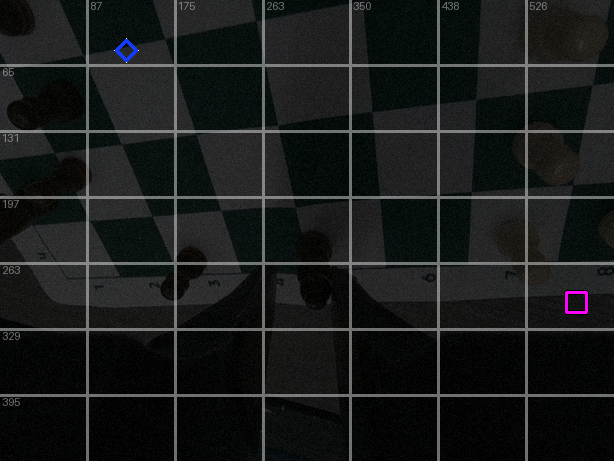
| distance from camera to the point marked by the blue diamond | 144 mm |
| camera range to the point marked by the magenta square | 174 mm |
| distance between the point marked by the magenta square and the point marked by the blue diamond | 223 mm |
